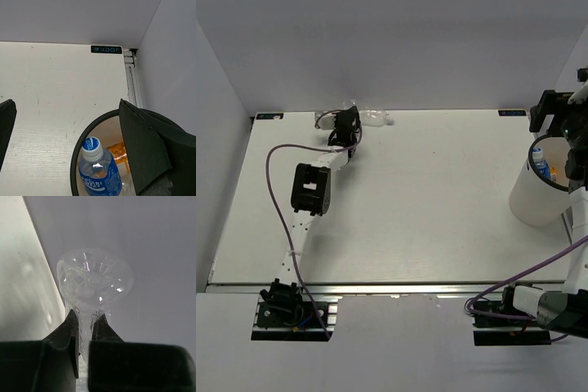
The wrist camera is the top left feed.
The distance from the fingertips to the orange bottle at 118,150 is 11.0 inches.
